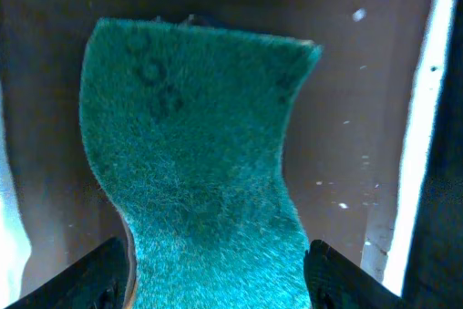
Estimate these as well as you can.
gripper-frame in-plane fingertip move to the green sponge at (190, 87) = left 0.7 centimetres; up 5.0 centimetres
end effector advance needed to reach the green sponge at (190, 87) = 1.6 centimetres
